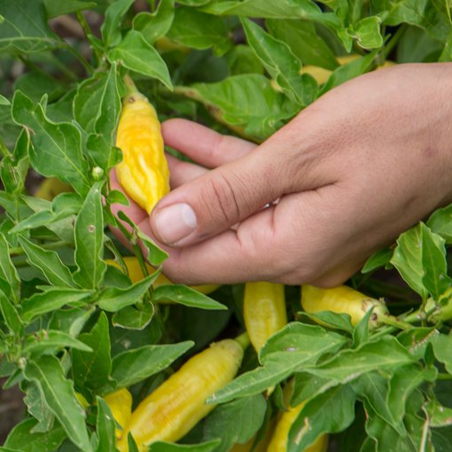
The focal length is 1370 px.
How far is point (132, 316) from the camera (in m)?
0.60
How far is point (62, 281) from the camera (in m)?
0.58
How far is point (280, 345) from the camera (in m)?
0.57
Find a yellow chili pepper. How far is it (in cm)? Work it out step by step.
Position in the image: (142, 151)
Edges: (129, 79), (149, 213)
Size in the image = sqrt((149 - 129)^2 + (213 - 79)^2) = 135 px
Physical size ≈ 6.3 cm
Depth = focal length * physical size / size in the image = 1370 * 6.3 / 135 = 63.9 cm
